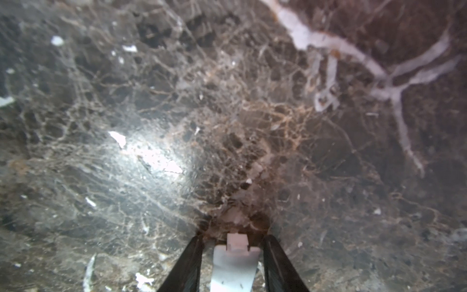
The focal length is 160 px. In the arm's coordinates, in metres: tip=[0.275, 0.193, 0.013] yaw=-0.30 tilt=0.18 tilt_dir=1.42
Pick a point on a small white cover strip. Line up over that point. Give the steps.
Small white cover strip: pixel (235, 268)
Spot straight below the gripper: (229, 244)
Error right in the image ≈ 0.004 m
Error up in the image ≈ -0.008 m
Image right, in the arm's axes = (cos(yaw), sin(yaw)) = (cos(-0.30), sin(-0.30)) = (0.955, -0.296)
Image up, in the arm's axes = (-sin(yaw), cos(yaw)) = (0.296, 0.955)
Move = error right × image right + error up × image up = 0.004 × (0.955, -0.296) + (-0.008) × (0.296, 0.955) = (0.001, -0.009) m
Target = tip + move = (0.275, 0.193) + (0.001, -0.009) = (0.276, 0.184) m
Length of the move = √(0.001² + (-0.009)²) = 0.009 m
Already lined up (within 0.02 m)? 0.009 < 0.02, so yes
